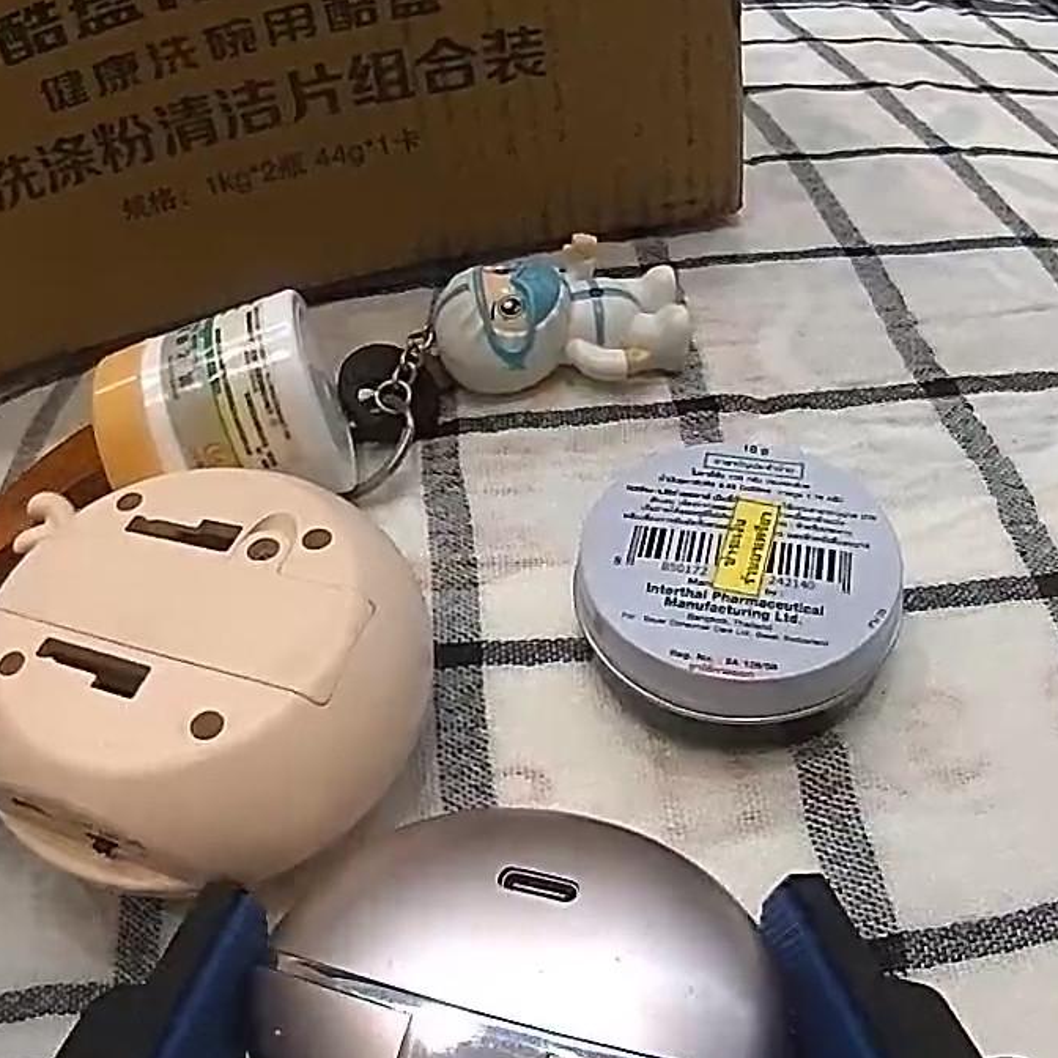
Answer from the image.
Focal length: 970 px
gripper aperture needed for the round tin?
about 0.048 metres
How far is it from the round tin at (x=736, y=575) over to the smooth silver oval case at (x=517, y=1022)?
about 0.073 metres
